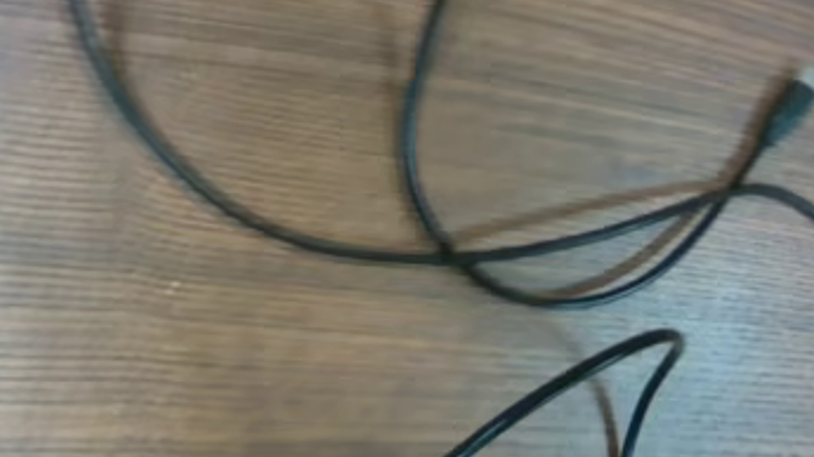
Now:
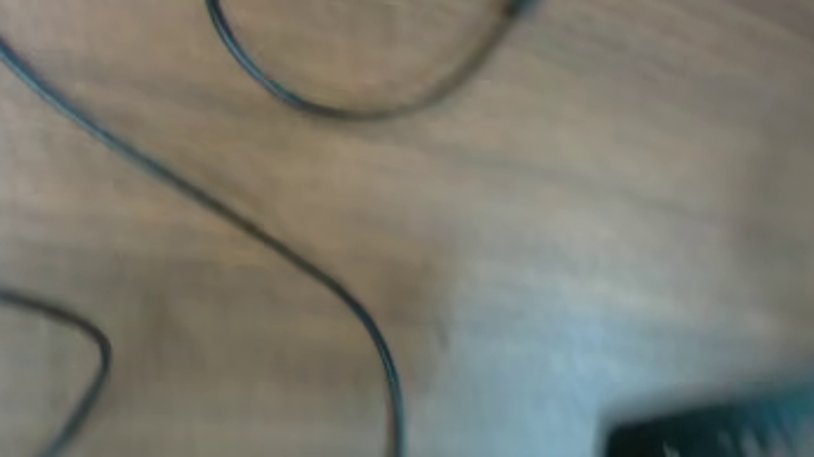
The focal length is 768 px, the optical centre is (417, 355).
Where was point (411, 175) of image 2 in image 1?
hidden
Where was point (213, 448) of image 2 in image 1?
out of view
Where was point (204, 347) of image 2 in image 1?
out of view
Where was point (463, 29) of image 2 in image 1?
[701, 156]
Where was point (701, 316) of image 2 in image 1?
out of view
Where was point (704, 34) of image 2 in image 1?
out of view
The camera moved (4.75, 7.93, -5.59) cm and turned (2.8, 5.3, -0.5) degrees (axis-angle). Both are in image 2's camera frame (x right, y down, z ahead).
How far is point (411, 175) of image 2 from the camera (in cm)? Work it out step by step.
Match in image 1: hidden, so can't triangulate
Depth ≈ 29.9 cm
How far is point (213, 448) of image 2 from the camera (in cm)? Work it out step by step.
Match in image 1: out of view, so can't triangulate
Depth ≈ 28.2 cm
